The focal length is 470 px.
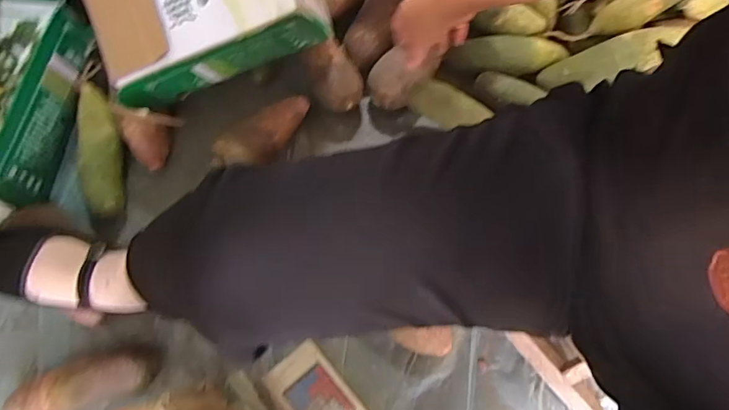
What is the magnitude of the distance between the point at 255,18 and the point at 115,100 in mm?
221

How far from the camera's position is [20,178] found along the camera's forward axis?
61.7cm

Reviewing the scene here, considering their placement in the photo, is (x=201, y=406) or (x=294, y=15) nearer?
(x=201, y=406)

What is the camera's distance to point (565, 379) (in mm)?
622

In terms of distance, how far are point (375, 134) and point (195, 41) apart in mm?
286

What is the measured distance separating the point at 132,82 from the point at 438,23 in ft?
1.243

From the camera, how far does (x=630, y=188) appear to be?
0.336m

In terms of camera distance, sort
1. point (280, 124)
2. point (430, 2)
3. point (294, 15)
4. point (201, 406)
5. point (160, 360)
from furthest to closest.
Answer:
1. point (280, 124)
2. point (160, 360)
3. point (294, 15)
4. point (430, 2)
5. point (201, 406)

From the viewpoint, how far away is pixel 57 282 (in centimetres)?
54.9

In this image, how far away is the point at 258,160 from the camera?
26.09 inches

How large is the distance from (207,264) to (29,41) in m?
0.554

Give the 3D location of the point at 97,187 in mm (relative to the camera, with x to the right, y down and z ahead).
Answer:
(-365, -23, 647)

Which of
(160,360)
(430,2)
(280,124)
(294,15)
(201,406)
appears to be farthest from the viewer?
(280,124)

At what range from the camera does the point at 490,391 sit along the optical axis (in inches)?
25.13

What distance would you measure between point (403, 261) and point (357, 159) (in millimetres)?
76

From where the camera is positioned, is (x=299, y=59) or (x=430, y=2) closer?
(x=430, y=2)

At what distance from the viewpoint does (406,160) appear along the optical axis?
0.325 meters

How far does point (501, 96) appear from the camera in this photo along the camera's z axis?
2.342 feet

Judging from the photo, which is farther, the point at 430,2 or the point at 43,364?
the point at 43,364

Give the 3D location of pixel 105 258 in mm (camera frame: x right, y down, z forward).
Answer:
(-300, 62, 548)

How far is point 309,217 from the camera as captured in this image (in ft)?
0.934

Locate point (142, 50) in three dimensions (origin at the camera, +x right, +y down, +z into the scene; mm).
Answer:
(-300, -209, 641)

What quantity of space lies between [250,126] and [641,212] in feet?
1.590
